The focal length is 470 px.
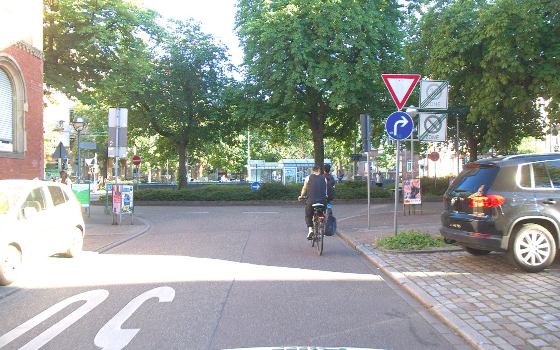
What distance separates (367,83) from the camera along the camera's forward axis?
88.0 feet

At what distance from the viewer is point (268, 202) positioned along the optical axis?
26.2 metres

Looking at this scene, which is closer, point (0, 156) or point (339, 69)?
point (0, 156)

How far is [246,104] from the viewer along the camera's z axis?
25.5 m

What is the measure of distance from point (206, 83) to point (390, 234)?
59.7 feet

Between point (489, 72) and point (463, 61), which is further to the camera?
point (489, 72)

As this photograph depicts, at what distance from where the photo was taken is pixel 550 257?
6.81 metres

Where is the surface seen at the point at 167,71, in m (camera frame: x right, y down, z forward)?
(-7.78, -6.35, 31.28)

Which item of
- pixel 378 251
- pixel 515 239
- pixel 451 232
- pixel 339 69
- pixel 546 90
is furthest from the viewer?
pixel 339 69

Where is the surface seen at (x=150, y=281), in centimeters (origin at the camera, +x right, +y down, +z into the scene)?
(-201, 155, 703)

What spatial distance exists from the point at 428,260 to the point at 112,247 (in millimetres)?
6966

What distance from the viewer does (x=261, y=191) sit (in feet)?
87.4

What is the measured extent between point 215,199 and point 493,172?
69.5 ft

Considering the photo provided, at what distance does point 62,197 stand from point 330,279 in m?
5.36

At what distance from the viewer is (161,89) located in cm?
2733

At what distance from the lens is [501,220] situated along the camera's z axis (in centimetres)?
669

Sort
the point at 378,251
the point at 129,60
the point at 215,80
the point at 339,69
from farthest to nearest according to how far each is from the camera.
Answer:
the point at 215,80
the point at 339,69
the point at 129,60
the point at 378,251

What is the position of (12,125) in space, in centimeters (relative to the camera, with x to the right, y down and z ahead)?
(-808, -131, 1396)

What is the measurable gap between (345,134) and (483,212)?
23.3 meters

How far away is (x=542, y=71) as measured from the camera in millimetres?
17691

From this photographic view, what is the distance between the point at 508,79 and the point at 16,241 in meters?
17.3

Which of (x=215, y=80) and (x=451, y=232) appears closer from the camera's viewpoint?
(x=451, y=232)

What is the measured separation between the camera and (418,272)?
7159 millimetres
